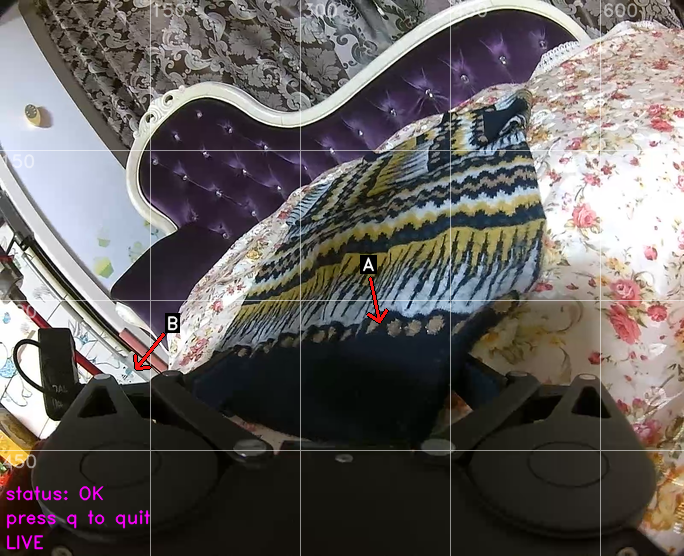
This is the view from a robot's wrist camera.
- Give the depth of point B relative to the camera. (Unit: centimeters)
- 99.2 centimetres
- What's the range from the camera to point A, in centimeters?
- 19.0 centimetres
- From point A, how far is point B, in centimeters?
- 118.8 centimetres
